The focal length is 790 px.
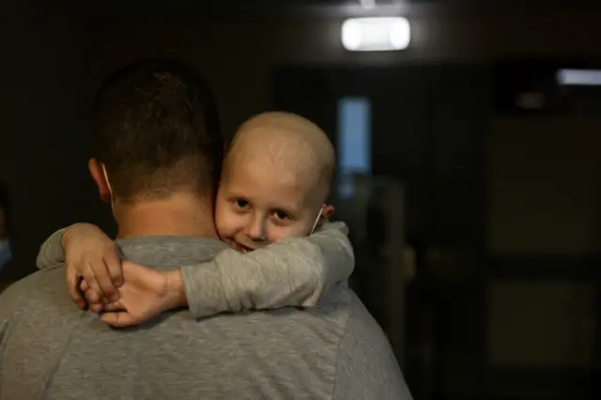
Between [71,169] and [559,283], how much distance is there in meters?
2.07

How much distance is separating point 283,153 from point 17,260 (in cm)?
202

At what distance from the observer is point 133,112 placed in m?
0.83

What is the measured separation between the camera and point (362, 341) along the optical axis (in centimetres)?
77

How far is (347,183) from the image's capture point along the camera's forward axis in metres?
3.19

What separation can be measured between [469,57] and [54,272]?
2.69 m

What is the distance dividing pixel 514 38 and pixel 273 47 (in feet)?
3.29

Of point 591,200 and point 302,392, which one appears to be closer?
point 302,392

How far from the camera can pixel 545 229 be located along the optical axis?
129 inches

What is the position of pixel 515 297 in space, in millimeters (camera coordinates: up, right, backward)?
(-406, 897, -3293)

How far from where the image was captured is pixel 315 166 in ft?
3.07

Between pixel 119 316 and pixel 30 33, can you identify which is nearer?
pixel 119 316

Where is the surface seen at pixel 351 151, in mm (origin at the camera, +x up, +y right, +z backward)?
(203, 215, -3309)

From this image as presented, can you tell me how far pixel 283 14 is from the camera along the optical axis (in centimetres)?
329

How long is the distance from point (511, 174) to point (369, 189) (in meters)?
0.60

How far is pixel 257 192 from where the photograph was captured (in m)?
0.90

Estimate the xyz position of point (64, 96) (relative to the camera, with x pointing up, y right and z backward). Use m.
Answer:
(0.42, -0.94, -3.15)

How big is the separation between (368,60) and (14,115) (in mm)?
1432

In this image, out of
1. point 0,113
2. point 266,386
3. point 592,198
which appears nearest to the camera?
point 266,386

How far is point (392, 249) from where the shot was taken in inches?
124

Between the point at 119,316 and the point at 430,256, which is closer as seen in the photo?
the point at 119,316

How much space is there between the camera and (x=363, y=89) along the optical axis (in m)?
3.28

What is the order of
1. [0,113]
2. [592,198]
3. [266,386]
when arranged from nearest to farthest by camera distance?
[266,386]
[0,113]
[592,198]
